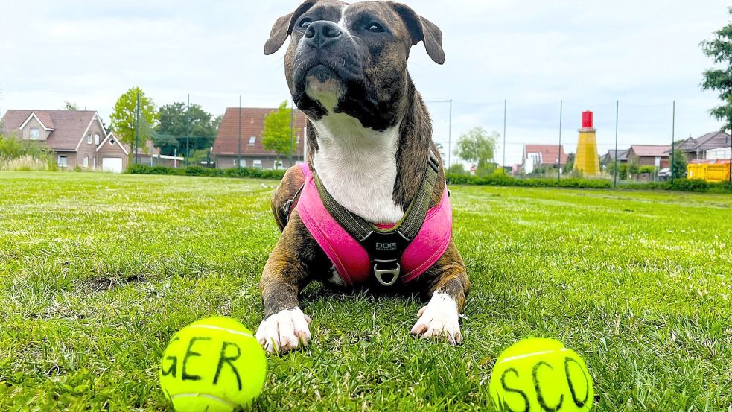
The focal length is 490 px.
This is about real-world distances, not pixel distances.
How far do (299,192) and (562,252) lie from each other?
233 centimetres

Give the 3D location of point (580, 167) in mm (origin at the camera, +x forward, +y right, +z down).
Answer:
(26750, 11752, -2122)

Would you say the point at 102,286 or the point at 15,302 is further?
the point at 102,286

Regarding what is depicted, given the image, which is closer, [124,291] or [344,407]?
[344,407]

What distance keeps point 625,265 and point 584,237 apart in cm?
159

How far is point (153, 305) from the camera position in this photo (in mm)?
2238

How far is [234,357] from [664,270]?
3164mm

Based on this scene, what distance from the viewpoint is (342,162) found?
2438mm

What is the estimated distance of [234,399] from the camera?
4.16 ft

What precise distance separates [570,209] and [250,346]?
933 cm

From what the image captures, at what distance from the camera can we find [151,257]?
10.7 feet

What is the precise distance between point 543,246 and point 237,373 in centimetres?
365

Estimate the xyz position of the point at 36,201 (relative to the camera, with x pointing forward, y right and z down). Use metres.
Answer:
(7.32, -4.95, -0.07)

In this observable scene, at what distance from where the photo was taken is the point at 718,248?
15.0ft

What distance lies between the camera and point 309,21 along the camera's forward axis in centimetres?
257

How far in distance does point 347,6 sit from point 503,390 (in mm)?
1975

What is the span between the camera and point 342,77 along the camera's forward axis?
85.6 inches

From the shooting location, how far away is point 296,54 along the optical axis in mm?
2260

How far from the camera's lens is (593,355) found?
1.72 metres

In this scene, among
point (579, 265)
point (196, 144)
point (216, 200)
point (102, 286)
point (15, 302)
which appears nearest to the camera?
point (15, 302)

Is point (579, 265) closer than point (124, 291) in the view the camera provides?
No

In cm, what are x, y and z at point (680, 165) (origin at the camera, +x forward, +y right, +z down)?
(2808, 1812, -236)

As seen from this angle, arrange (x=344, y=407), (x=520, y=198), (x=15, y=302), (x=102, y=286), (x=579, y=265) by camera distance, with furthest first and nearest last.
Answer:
1. (x=520, y=198)
2. (x=579, y=265)
3. (x=102, y=286)
4. (x=15, y=302)
5. (x=344, y=407)
